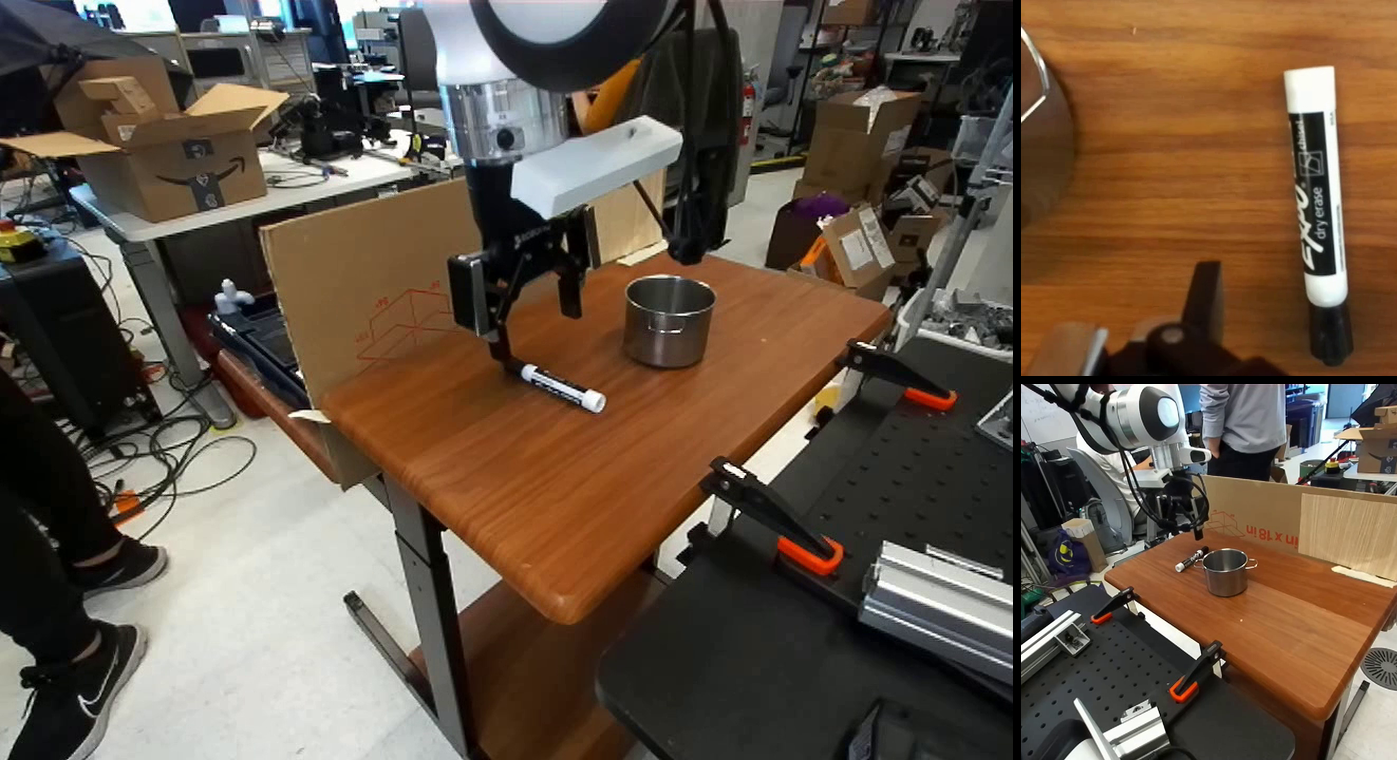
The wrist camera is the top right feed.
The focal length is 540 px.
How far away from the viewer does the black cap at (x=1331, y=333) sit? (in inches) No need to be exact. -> 9 in
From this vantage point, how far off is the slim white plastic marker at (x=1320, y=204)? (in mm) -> 219 mm
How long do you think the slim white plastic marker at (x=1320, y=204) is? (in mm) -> 130 mm
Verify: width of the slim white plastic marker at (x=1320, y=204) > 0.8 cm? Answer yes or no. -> Yes
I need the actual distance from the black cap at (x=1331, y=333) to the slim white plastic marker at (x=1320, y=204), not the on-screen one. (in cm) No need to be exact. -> 6 cm
